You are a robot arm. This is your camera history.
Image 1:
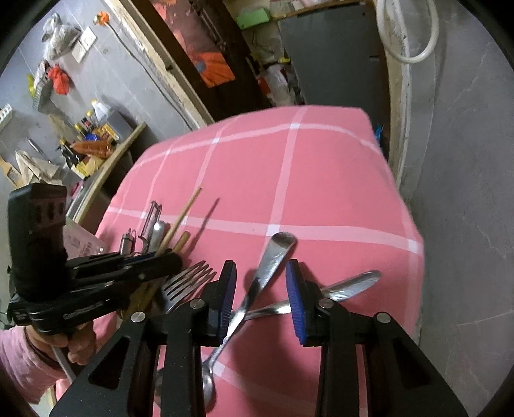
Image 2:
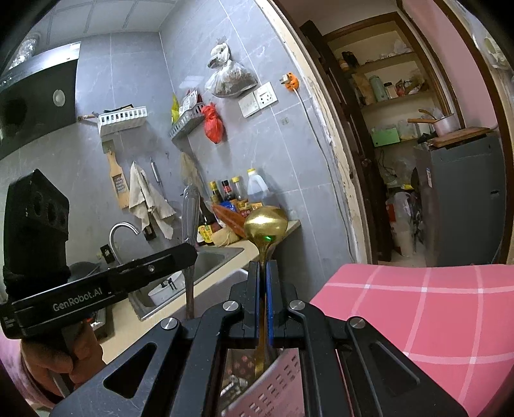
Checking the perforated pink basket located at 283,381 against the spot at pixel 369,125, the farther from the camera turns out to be the spot at pixel 369,125.
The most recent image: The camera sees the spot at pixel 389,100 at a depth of 123 cm.
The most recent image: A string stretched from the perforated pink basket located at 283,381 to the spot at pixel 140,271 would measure 13 cm.
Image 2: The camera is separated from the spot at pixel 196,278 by 82 cm.
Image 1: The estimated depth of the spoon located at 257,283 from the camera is 11 cm.
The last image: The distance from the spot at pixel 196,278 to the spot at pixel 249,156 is 59 cm.
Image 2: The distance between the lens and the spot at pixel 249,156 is 82 cm.
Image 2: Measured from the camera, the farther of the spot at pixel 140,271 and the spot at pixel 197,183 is the spot at pixel 197,183.
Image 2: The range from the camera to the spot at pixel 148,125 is 86 cm.
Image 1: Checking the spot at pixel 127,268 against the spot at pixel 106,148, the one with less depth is the spot at pixel 127,268.
